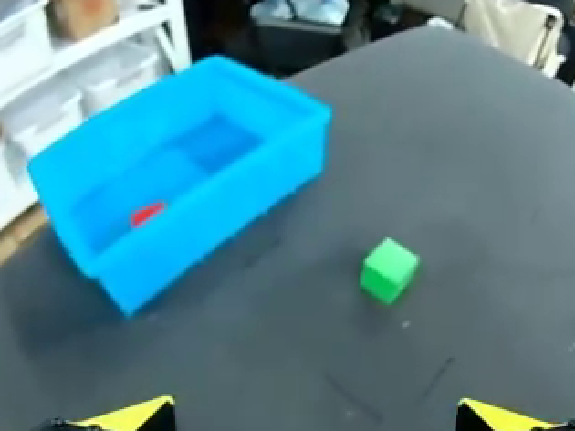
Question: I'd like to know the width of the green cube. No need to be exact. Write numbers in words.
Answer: three centimetres

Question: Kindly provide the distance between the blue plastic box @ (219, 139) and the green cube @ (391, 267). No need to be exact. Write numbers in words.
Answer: twenty-three centimetres

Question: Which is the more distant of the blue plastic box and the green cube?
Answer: the blue plastic box

